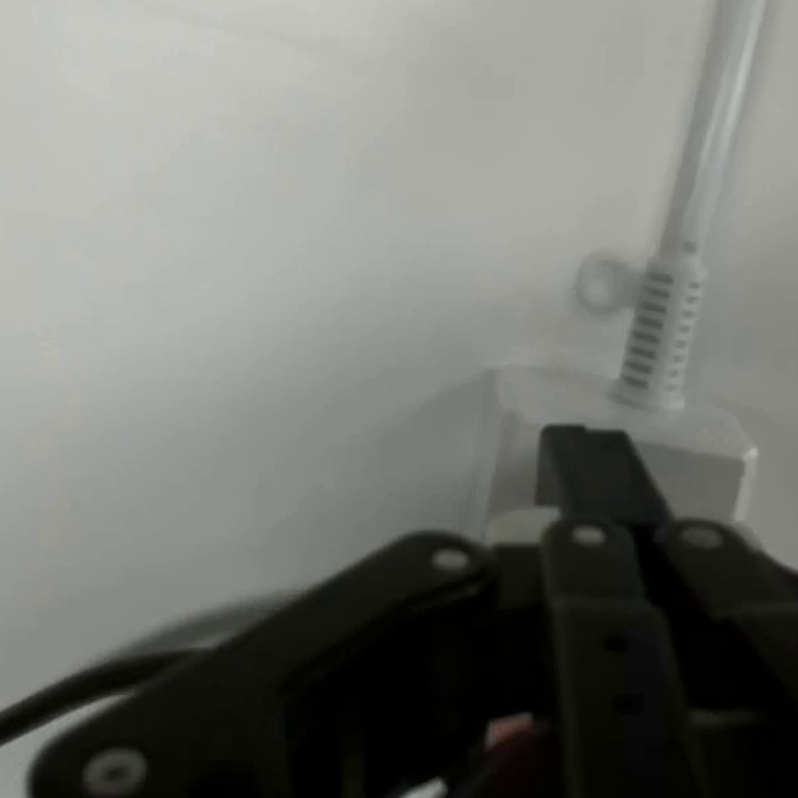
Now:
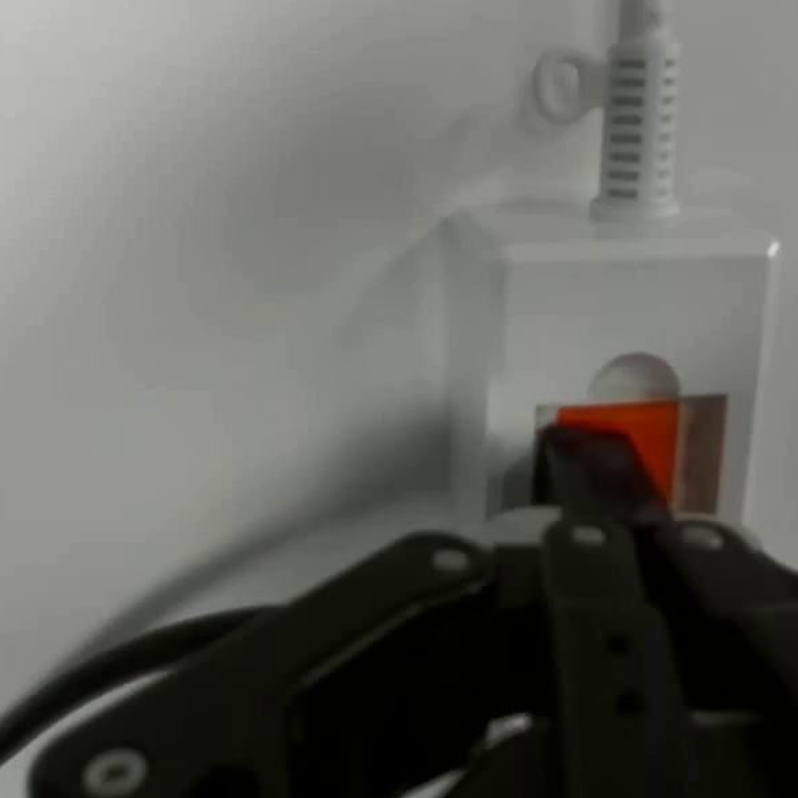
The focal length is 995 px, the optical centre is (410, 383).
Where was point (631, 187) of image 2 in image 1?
[644, 378]
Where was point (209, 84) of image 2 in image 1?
[318, 221]
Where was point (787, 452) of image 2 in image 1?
hidden
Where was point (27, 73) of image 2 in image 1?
[179, 183]
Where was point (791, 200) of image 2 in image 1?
[792, 423]
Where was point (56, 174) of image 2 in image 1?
[180, 264]
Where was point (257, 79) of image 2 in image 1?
[356, 225]
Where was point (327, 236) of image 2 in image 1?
[384, 362]
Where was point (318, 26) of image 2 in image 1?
[415, 195]
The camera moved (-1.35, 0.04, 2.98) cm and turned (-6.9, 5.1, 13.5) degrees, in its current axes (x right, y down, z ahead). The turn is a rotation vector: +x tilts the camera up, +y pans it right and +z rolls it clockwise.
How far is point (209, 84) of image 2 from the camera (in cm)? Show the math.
In image 1: (318, 221)
Lens distortion: small
With the camera's turn undone = (318, 221) rotated by (6.9, -5.1, -13.5) degrees = (173, 131)
Parallax in y = 131 - 84 = 47 px
Pixels from centre = 131 - 383 = -252 px
Depth = (focal length * move down - pixels from centre * move ahead) / parallax = (995 * 0.04 - (-252) * 2.98) / 47 = (39.8 - (-750.96)) / 47 = 790.76 / 47 = 16.8 cm
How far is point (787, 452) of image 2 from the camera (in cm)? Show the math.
In image 1: hidden, so can't triangulate
Estimated depth ≈ 21.5 cm
